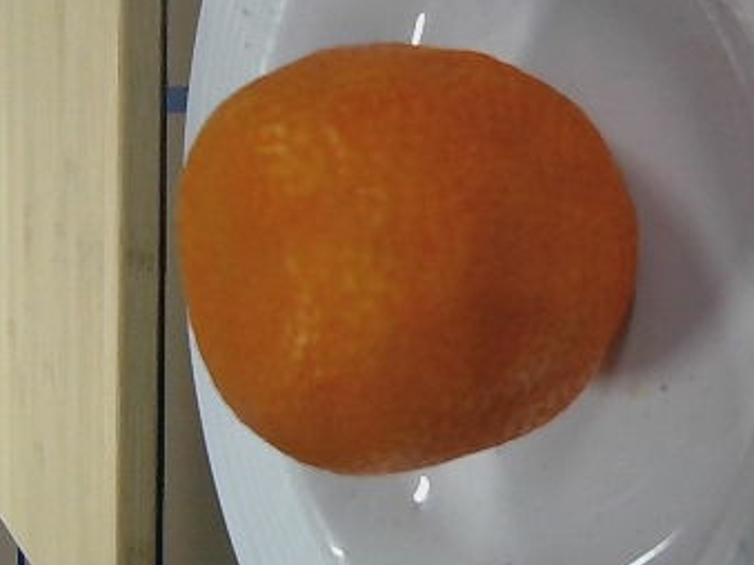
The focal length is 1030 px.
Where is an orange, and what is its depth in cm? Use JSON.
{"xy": [408, 223], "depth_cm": 14.2}
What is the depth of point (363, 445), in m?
0.154
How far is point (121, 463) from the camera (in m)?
0.399
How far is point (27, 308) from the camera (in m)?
0.504
